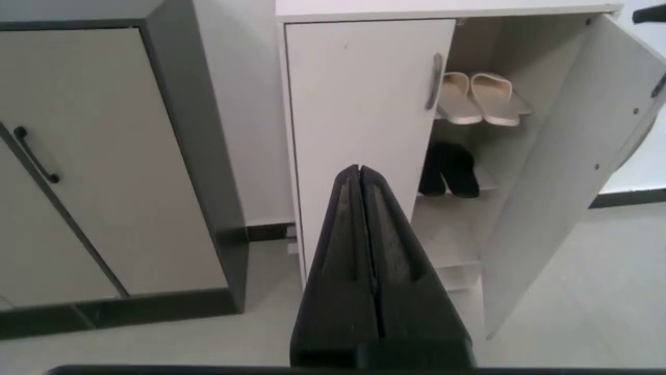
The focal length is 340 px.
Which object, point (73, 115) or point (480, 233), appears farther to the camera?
point (480, 233)

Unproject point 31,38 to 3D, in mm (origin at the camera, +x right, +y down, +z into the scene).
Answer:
(-403, -207, 451)

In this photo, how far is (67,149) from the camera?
56.7 centimetres

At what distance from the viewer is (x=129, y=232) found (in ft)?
2.349

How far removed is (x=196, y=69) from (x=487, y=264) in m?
0.864

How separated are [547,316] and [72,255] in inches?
49.69

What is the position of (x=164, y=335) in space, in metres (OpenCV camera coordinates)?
(-0.467, 0.398, 0.939)

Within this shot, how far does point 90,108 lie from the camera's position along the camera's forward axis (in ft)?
1.728

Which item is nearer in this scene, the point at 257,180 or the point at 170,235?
the point at 170,235

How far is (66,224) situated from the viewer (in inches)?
26.53

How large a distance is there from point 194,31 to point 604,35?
2.433ft

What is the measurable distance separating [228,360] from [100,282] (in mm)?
365

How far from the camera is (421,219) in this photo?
1.048 meters

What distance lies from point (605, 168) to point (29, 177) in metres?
0.967

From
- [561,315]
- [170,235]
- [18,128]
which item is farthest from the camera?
[561,315]

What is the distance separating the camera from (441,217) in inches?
41.57

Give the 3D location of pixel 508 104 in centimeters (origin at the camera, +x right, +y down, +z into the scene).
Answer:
(37.0, -18.5, 71.2)

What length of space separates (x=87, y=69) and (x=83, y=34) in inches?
1.95

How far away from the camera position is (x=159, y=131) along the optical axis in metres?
0.573

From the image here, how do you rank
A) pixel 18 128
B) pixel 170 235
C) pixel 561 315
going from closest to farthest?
pixel 18 128, pixel 170 235, pixel 561 315

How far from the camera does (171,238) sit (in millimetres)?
744

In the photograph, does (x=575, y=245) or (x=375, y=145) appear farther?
(x=575, y=245)

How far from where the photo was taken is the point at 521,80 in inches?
29.16
